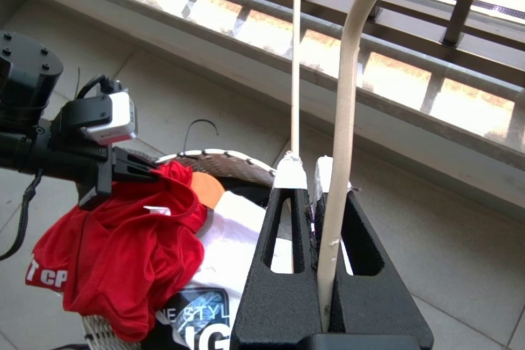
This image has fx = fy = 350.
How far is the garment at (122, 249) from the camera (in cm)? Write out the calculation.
Real size ≈ 21.4 cm
Endpoints: (74, 311), (187, 167)
Apparent size = √((187 - 74)² + (311 - 167)²) = 183 px
Distance from the camera = focal length · real size / apparent size = 350 · 21.4 / 183 = 40.9 cm
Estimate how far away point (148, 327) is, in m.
0.409
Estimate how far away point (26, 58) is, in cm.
28.7
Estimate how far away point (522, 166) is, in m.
0.509
